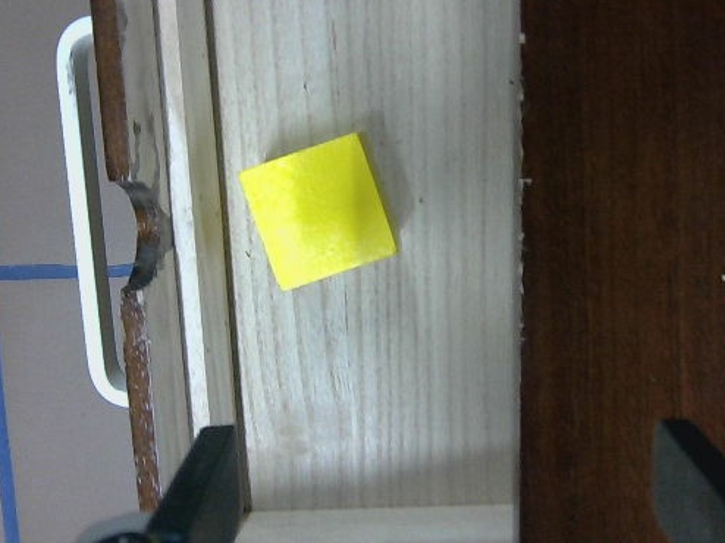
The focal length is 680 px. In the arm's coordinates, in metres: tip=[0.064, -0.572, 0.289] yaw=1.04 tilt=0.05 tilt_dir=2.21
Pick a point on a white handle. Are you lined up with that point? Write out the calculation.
White handle: at (77, 43)
Going straight down, the gripper lands at: (411, 293)
Error right in the picture ≈ -0.135 m
Error up in the picture ≈ 0.113 m
Picture right, in the arm's axes = (cos(yaw), sin(yaw)) = (cos(1.04), sin(1.04)) = (0.506, 0.862)
Picture up, in the arm's axes = (-sin(yaw), cos(yaw)) = (-0.862, 0.506)
Move = error right * picture right + error up * picture up = -0.135 * (0.506, 0.862) + 0.113 * (-0.862, 0.506) = (-0.166, -0.059) m
New position = tip + move = (0.064, -0.572) + (-0.166, -0.059) = (-0.102, -0.631) m
Distance to move = sqrt((-0.166)^2 + (-0.059)^2) = 0.176 m
Lined up (within 0.02 m)? 0.176 >= 0.02, so no
